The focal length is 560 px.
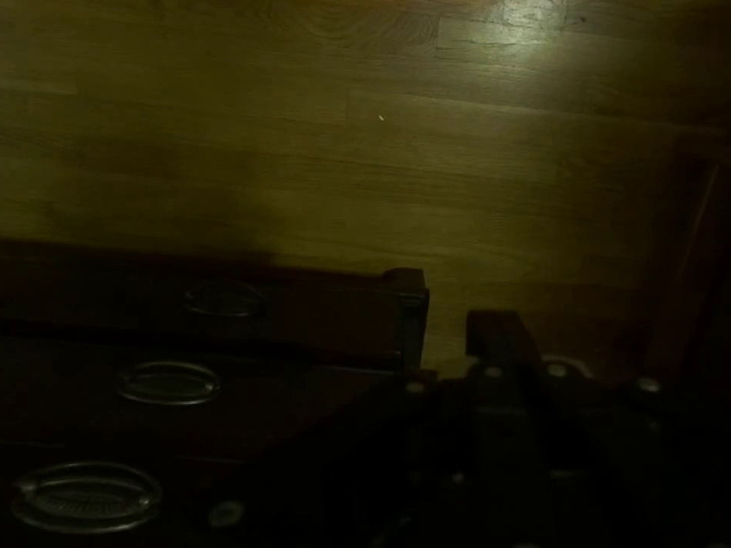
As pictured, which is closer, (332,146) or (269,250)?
(332,146)

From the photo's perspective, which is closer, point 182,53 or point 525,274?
point 182,53

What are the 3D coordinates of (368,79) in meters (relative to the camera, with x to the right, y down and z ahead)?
(0.006, -0.305, 0.877)

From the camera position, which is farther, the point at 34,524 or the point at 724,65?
the point at 724,65

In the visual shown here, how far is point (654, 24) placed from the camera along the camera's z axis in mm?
826

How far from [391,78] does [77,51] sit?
1.591ft

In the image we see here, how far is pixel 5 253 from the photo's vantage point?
853 mm

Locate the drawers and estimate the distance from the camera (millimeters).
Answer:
(271, 396), 570 millimeters

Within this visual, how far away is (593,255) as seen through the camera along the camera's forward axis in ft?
3.121

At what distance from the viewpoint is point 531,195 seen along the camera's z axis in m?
0.924

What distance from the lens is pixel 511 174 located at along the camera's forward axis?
91.4 cm

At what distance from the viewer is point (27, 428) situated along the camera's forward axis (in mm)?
495

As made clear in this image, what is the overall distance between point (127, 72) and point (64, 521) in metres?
0.713

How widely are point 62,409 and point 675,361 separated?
33.15 inches

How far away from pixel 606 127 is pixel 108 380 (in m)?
0.791

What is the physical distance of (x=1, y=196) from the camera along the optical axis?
974 mm

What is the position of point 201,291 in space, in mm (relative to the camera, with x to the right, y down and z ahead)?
(-217, 24, 756)

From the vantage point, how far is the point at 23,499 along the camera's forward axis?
41.4cm
